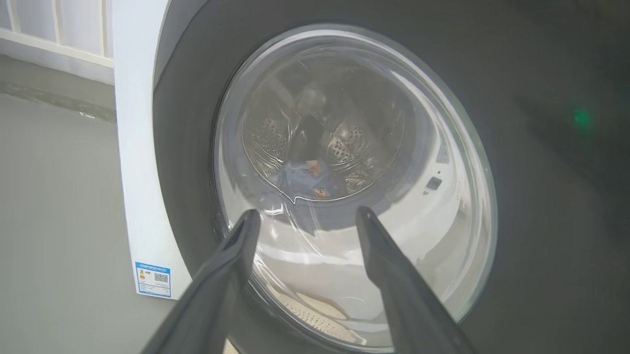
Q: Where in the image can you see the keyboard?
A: keyboard not visible
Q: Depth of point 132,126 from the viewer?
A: 32 centimetres
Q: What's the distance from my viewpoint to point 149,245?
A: 44 centimetres
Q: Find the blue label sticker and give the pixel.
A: 153,279
